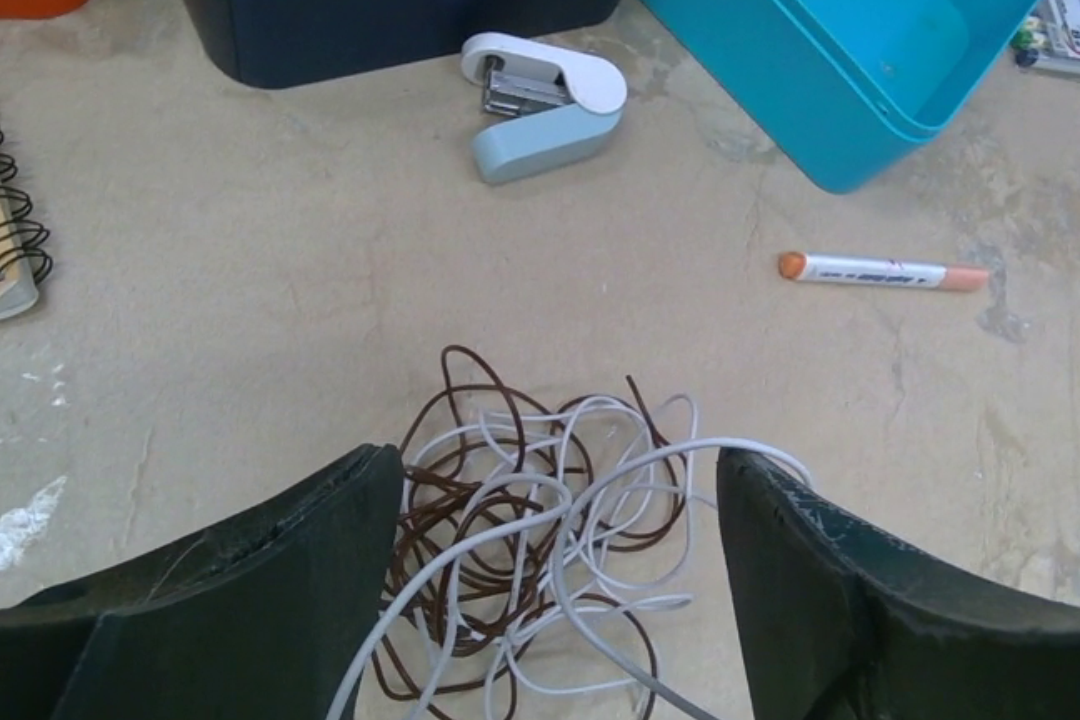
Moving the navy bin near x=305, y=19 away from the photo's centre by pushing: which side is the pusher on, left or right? right
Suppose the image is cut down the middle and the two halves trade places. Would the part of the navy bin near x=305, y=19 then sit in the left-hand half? no
